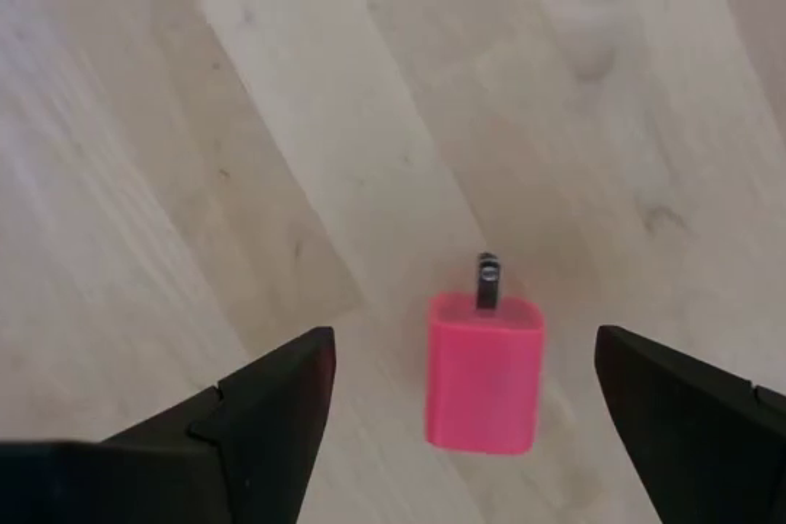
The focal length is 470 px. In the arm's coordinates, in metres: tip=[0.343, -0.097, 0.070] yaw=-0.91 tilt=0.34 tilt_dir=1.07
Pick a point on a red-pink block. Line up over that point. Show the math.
Red-pink block: at (485, 373)
Where the gripper would land: (466, 328)
Gap right in the picture ≈ 0.005 m
Gap up in the picture ≈ -0.013 m
Picture right, in the arm's axes = (cos(yaw), sin(yaw)) = (cos(-0.91), sin(-0.91)) = (0.614, -0.790)
Picture up, in the arm's axes = (-sin(yaw), cos(yaw)) = (0.790, 0.614)
Move = gap right × picture right + gap up × picture up = 0.005 × (0.614, -0.790) + (-0.013) × (0.790, 0.614) = (-0.007, -0.012) m
New position = tip + move = (0.343, -0.097) + (-0.007, -0.012) = (0.336, -0.109) m
Distance to move = √((-0.007)² + (-0.012)²) = 0.014 m
Lined up before the move (within 0.02 m)? 0.014 < 0.02, so yes
